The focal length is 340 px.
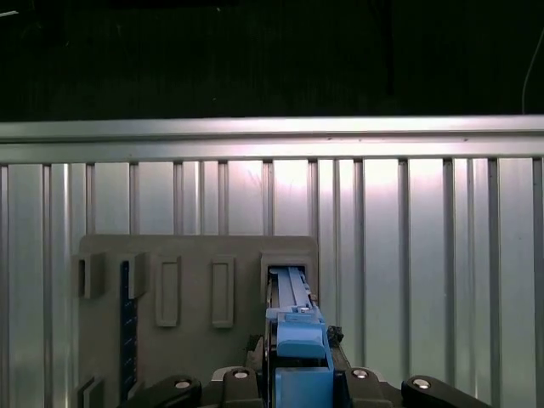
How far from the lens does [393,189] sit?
29.5cm

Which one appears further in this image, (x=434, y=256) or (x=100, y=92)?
(x=100, y=92)

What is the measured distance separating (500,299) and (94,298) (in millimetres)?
355

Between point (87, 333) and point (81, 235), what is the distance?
85 millimetres

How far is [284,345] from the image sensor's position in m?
0.125

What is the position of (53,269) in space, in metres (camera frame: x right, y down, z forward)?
(-0.195, 0.055, 0.296)

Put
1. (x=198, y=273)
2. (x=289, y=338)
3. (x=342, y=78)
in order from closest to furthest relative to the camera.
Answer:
(x=289, y=338)
(x=198, y=273)
(x=342, y=78)

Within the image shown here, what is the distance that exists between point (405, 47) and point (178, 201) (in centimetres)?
108.0

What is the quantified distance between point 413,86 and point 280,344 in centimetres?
115.3

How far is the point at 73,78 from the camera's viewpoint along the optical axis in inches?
43.43

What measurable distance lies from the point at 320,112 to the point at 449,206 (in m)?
0.848

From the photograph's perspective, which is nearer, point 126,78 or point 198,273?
point 198,273

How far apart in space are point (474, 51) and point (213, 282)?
122.9 centimetres

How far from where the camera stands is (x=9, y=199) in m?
0.296

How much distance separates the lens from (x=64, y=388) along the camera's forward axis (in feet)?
0.972

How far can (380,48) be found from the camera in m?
1.089

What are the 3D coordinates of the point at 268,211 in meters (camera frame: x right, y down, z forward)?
(-0.003, 0.003, 0.296)

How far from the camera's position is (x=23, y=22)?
1.098m

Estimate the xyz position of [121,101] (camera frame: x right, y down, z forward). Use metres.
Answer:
(-0.495, -0.349, 1.100)

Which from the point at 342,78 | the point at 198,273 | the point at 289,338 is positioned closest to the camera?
the point at 289,338

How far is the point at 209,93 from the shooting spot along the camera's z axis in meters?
1.093

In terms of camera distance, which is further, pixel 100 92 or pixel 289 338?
pixel 100 92

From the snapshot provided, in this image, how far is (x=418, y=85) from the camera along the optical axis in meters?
1.086
